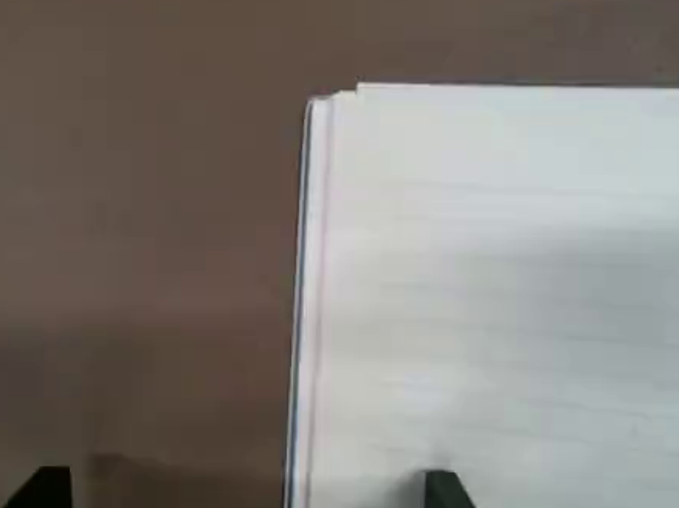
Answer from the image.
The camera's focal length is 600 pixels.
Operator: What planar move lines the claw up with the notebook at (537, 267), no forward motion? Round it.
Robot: right by 7 cm and up by 6 cm
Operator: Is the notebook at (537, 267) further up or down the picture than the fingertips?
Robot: up
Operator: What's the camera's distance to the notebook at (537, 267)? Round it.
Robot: approximately 14 cm
